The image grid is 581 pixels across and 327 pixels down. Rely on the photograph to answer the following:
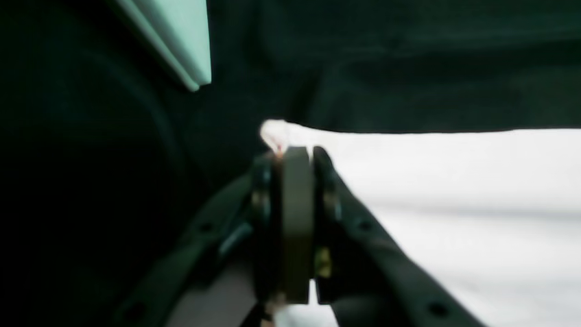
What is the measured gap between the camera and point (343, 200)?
0.096 m

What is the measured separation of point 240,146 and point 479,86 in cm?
18.7

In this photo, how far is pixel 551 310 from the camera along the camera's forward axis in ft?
0.701

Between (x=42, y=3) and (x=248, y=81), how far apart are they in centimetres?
14.8

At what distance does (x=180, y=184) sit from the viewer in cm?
28.4

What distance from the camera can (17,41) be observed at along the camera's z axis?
182 millimetres

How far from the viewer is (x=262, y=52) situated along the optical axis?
0.311 m

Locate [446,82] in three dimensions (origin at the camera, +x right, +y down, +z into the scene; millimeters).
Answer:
(119, -61, 289)

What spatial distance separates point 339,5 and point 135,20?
0.167 metres

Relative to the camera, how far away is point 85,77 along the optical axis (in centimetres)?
22.0

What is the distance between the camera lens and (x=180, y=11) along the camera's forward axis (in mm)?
245

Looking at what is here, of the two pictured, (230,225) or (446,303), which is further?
(230,225)

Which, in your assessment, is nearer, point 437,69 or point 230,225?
point 230,225

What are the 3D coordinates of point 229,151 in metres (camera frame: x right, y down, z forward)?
(-0.048, -0.009, 0.293)

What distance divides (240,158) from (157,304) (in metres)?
0.231

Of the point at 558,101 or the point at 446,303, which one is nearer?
the point at 446,303

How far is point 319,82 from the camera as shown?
297mm

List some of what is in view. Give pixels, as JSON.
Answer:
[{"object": "T-shirt", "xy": [529, 212]}]
